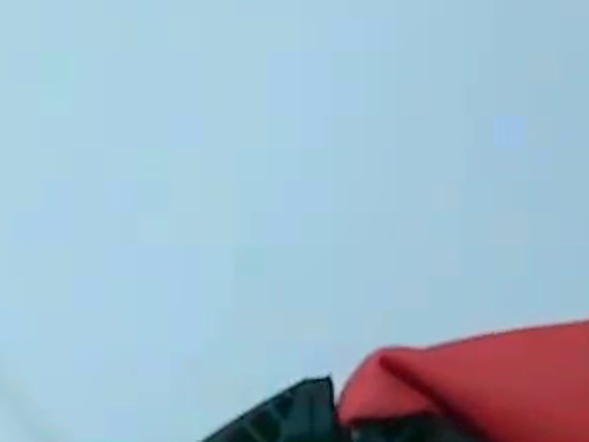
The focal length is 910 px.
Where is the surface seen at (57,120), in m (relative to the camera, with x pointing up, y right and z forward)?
(0.057, -0.135, 0.546)

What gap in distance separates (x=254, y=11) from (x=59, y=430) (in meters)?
0.279

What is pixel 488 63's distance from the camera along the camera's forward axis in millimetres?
545

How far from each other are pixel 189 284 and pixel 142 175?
2.78 inches

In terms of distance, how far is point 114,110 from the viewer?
1.787 feet

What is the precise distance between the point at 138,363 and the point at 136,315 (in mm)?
31

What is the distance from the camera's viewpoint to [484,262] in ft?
1.833

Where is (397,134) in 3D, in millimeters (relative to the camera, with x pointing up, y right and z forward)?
(52, 62, 548)

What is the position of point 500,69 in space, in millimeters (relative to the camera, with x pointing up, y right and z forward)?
(91, 125, 545)

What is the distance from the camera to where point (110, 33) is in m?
0.540

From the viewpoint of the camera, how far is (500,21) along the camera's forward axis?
0.542 metres

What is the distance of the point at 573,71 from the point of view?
547 mm

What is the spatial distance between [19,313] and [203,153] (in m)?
0.146

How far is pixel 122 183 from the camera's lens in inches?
21.65

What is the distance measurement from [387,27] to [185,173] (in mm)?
147

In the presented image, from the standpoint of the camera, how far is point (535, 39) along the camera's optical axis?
544 mm

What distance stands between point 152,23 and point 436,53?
0.165m

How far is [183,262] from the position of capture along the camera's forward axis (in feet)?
1.829
